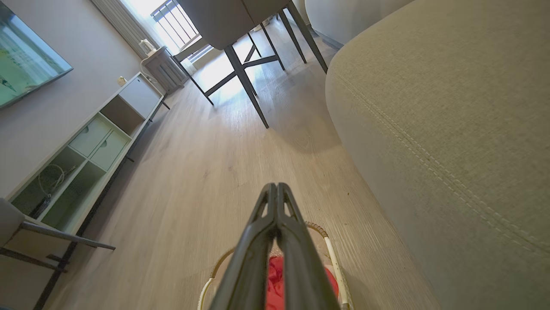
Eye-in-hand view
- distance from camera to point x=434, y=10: 32.1 centimetres
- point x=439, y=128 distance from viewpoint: 20.4 centimetres
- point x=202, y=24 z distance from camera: 80.5 centimetres
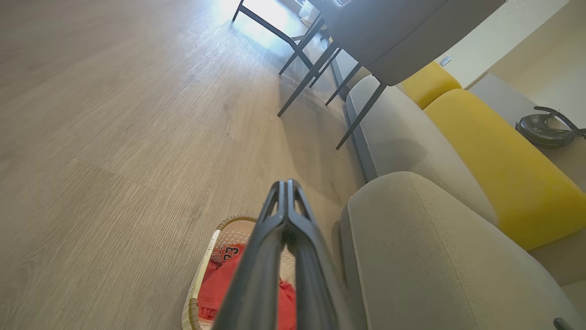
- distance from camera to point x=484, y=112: 150.6 centimetres
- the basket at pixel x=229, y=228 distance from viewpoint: 44.6 centimetres
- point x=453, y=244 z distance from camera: 48.7 centimetres
